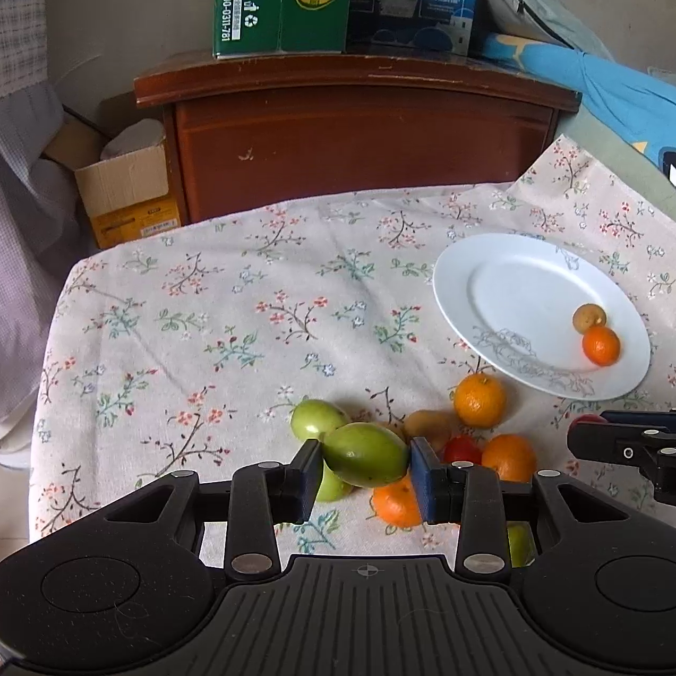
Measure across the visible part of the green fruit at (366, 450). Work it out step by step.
True size ~ 2.4 cm
Endpoints: (366, 422), (366, 487)
Size in the image = 487 - 422 = 65 px
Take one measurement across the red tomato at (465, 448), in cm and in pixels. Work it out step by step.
True size ~ 2.0 cm
Endpoints: (444, 448), (480, 449)
Size in the image = sqrt((480 - 444)**2 + (449 - 448)**2) = 36 px
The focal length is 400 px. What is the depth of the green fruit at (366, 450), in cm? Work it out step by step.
Depth = focal length * true size / size in the image = 400 * 2.4 / 65 = 14.8 cm
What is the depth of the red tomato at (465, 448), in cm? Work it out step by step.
Depth = focal length * true size / size in the image = 400 * 2.0 / 36 = 22.2 cm
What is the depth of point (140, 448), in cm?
20.6
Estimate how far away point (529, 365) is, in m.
0.264
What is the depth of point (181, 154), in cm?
30.9
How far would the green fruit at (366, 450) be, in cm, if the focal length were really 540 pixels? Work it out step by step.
Depth = focal length * true size / size in the image = 540 * 2.4 / 65 = 19.9 cm
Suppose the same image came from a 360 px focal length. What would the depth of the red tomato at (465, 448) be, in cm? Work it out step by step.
Depth = focal length * true size / size in the image = 360 * 2.0 / 36 = 20.0 cm
